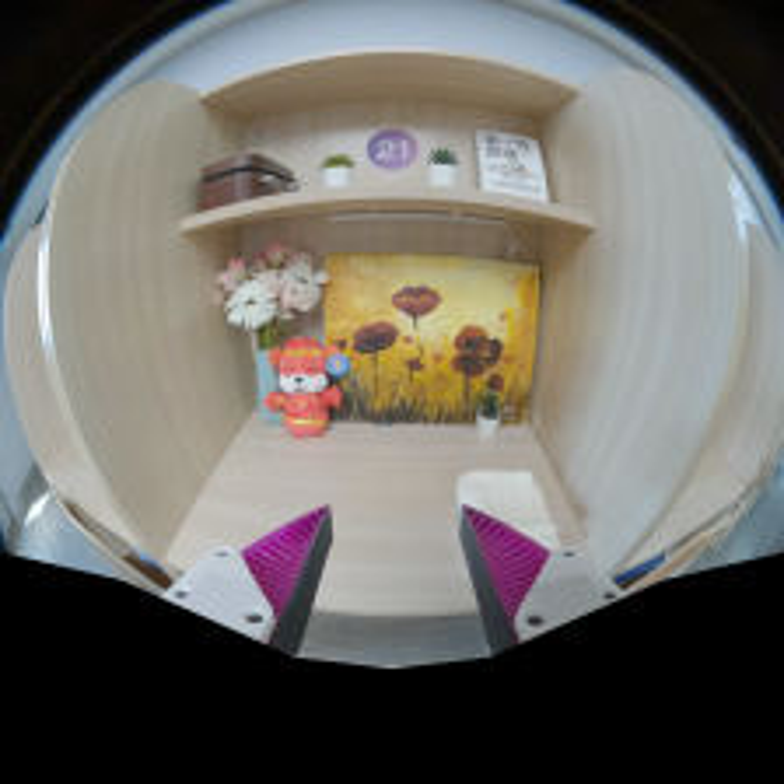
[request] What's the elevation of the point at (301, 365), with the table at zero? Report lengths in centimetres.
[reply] 17.2 cm
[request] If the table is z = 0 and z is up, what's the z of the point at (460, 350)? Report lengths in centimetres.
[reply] 18.2 cm
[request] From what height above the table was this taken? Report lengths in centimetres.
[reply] 42.4 cm
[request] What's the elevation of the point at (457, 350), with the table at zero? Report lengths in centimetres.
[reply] 18.2 cm
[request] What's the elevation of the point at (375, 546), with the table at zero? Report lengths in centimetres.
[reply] 0.0 cm
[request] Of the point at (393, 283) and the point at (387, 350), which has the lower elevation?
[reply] The point at (387, 350)
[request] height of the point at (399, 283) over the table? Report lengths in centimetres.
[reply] 32.7 cm
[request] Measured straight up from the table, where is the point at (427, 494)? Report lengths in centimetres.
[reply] 0.0 cm
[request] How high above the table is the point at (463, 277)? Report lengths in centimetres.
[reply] 34.5 cm
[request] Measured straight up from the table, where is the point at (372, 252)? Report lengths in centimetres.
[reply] 39.4 cm
